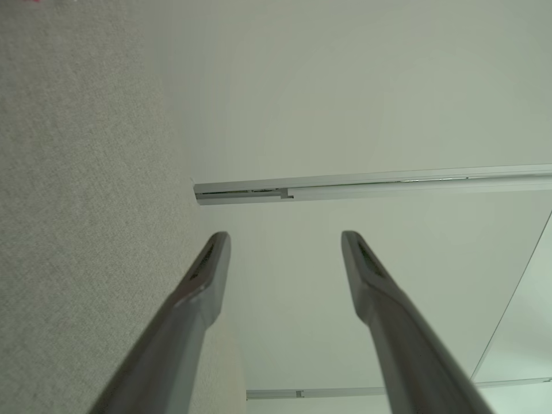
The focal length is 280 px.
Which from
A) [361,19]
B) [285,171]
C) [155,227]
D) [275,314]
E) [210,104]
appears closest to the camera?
[155,227]

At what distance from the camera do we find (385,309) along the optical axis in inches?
2.75

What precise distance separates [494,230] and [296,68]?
0.723 metres

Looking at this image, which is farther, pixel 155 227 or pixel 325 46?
pixel 325 46

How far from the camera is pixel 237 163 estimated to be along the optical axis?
737mm

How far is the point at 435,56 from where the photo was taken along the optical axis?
0.591m

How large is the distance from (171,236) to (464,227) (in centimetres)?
81.7

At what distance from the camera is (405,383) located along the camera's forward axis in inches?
2.15

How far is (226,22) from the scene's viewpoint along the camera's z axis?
586 mm

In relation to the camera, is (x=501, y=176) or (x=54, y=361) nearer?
(x=54, y=361)

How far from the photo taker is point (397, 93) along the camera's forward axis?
0.634 m

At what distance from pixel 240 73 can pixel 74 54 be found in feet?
1.576

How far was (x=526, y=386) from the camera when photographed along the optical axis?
3.715 ft

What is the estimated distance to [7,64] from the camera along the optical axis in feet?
0.477

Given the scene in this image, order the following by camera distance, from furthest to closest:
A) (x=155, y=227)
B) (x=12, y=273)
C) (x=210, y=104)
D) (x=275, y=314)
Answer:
(x=275, y=314) → (x=210, y=104) → (x=155, y=227) → (x=12, y=273)

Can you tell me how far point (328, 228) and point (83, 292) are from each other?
27.39 inches

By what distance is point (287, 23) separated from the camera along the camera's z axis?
1.911 feet

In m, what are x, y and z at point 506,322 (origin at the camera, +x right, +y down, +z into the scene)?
(0.844, 0.424, 0.948)

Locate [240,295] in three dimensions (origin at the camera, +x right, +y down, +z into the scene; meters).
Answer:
(-0.120, 0.304, 0.963)

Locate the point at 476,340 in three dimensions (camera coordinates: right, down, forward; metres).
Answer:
(0.779, 0.520, 1.015)

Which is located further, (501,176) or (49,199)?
(501,176)

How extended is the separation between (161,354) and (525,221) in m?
1.028
